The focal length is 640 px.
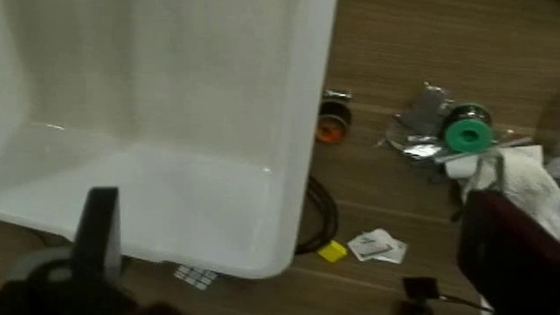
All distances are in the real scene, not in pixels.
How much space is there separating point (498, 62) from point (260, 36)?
37.7 cm

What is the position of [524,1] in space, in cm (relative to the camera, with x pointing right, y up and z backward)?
(23.8, 15.6, -67.5)

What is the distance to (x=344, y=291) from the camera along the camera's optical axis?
41.49 inches

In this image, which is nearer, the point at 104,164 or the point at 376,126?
the point at 104,164

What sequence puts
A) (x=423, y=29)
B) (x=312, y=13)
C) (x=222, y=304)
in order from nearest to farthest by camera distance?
(x=312, y=13), (x=423, y=29), (x=222, y=304)

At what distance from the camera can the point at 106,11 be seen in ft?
1.459

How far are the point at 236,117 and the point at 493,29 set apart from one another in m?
0.342

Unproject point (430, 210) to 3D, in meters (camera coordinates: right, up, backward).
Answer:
(0.194, -0.069, -0.897)

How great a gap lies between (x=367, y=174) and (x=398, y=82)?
15.5cm

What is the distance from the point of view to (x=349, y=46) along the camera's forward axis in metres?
0.740

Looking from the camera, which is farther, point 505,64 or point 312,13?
point 505,64

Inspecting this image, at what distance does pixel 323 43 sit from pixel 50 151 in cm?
29.8

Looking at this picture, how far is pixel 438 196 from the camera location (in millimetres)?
876

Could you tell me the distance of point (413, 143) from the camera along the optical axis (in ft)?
2.653

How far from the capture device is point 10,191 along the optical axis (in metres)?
0.496

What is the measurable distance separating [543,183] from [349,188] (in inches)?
9.57

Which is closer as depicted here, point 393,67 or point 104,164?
point 104,164

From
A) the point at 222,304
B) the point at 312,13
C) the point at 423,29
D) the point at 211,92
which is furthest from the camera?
the point at 222,304

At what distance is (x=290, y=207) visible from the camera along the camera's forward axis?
41.5 centimetres

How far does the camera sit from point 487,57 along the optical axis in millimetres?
726

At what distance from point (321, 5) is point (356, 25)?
0.422 metres

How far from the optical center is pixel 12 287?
115mm

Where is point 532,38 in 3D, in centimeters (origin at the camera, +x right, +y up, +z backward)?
(25.4, 12.3, -70.2)
